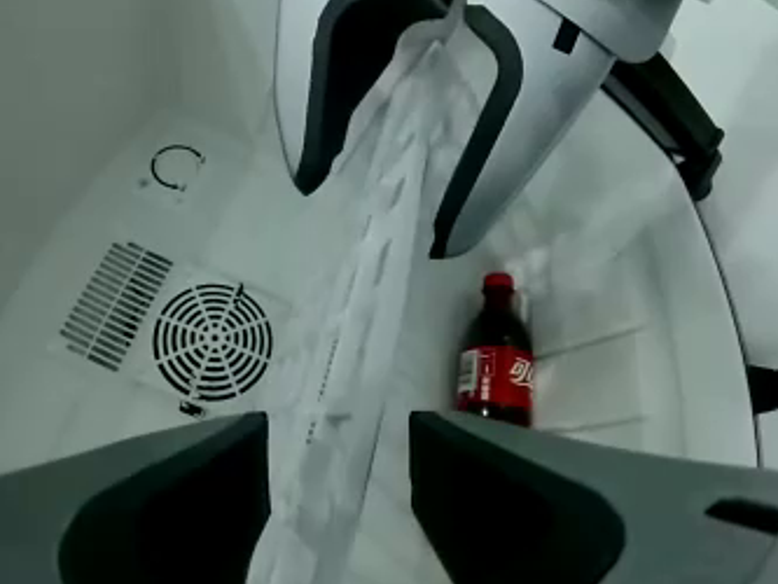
### Please compute the straight-line distance between the round fan vent @ (211, 332) and the dark bottle @ (498, 342). Report lengths in cm.
About 22 cm.

### Give your best guess for how wide the round fan vent is. Report lengths in cm.
That'd be about 8 cm.

